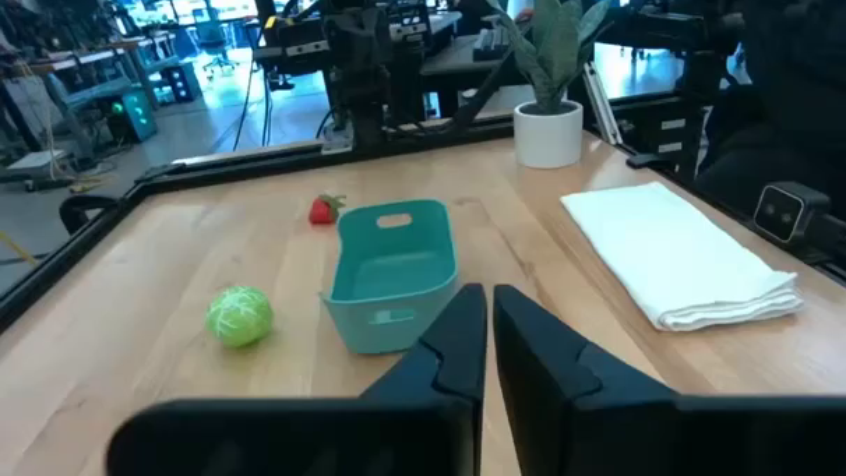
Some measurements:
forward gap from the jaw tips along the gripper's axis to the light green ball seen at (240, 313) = 22 centimeters
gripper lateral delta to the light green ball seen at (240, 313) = left 18 centimeters
